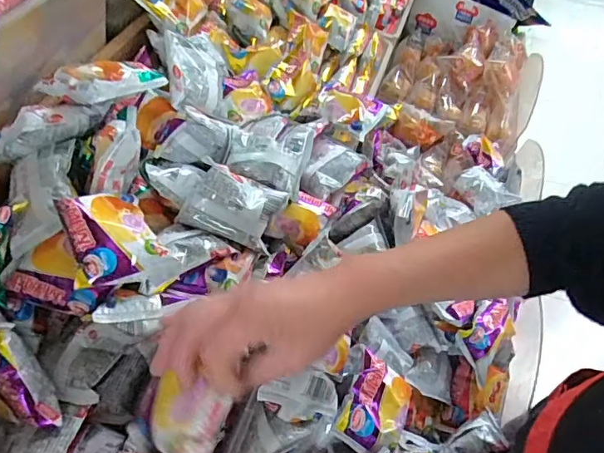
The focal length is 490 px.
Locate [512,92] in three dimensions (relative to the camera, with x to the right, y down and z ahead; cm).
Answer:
(41.3, -26.1, 94.0)

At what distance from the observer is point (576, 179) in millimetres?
2542

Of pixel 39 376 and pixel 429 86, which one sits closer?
pixel 39 376

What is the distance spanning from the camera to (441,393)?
552 mm

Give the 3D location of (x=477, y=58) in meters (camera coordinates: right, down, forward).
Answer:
(0.360, -0.342, 0.990)

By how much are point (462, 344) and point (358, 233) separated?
0.171 meters

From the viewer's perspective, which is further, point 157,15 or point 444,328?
point 157,15

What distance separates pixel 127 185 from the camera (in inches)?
19.40

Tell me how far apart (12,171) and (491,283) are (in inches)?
17.80

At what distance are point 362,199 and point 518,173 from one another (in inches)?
13.83

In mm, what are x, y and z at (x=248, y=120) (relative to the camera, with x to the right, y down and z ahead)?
(-61, -126, 601)

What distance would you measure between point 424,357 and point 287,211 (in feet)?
0.752

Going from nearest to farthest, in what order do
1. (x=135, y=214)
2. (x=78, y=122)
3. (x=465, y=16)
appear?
(x=135, y=214), (x=78, y=122), (x=465, y=16)

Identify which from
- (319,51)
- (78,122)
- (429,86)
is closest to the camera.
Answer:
(78,122)

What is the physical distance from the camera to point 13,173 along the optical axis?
1.575ft

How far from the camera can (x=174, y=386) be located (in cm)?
34.1

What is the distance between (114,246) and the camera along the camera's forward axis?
0.412 meters

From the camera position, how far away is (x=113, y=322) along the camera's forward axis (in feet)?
1.363

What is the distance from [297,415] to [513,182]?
53.6 centimetres

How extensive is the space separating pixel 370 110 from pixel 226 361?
1.453 feet

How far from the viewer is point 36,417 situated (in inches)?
16.29

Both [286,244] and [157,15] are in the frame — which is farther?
[157,15]

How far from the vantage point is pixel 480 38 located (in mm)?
1004
